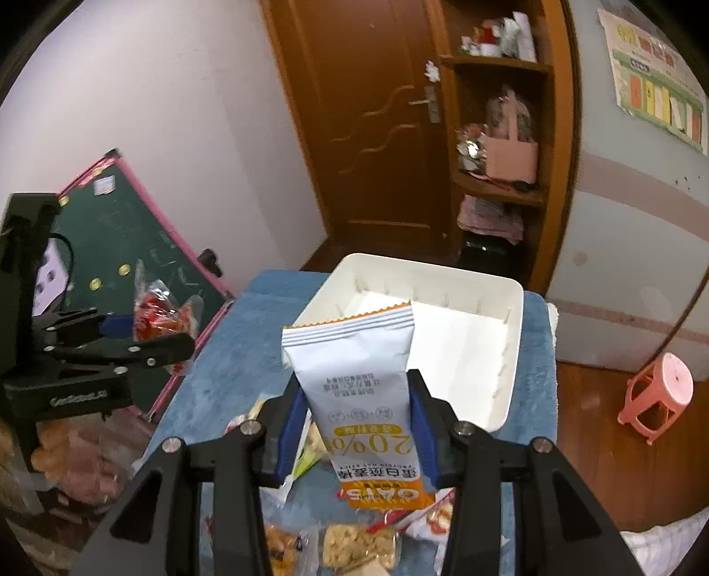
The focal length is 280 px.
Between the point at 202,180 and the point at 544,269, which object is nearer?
the point at 544,269

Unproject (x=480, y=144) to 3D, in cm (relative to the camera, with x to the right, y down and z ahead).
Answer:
(51.1, -59.8, 92.2)

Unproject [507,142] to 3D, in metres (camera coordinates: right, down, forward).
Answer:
(0.466, -0.456, 0.656)

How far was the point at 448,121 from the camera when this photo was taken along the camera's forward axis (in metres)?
1.06

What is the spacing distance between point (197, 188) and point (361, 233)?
109.3cm

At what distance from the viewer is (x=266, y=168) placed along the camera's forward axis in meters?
1.28

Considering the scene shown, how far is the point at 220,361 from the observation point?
48.7cm

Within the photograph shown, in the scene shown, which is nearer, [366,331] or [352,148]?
[366,331]

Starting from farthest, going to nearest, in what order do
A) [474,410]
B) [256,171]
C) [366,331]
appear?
[256,171] → [474,410] → [366,331]

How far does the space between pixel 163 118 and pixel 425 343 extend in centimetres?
116.6

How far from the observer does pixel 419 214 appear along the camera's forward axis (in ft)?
5.00

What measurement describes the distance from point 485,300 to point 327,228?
1567 millimetres

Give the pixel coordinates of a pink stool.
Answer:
(659, 390)

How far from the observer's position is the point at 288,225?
152.3cm

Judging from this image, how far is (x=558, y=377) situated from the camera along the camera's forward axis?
0.91 meters

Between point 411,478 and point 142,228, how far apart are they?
88.3 centimetres

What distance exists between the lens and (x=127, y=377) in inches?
3.76

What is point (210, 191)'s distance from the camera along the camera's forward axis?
1014 mm
